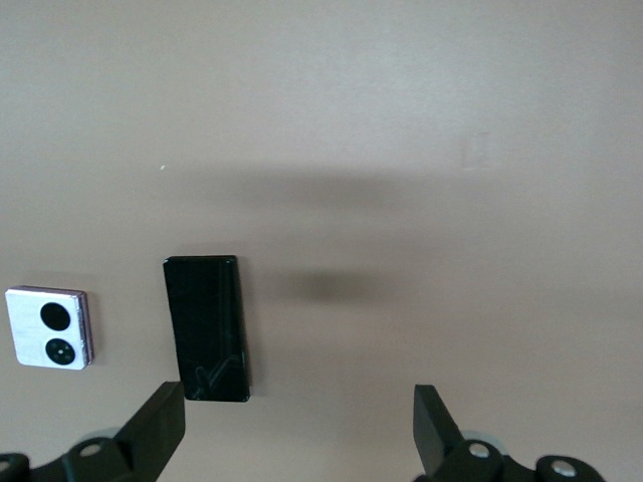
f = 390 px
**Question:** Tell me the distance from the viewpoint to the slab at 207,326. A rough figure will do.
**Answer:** 38cm

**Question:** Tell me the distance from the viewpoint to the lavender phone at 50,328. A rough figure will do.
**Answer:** 39cm

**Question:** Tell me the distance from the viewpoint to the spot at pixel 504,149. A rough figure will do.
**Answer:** 33cm

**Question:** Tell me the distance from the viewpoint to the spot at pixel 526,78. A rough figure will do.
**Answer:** 31cm

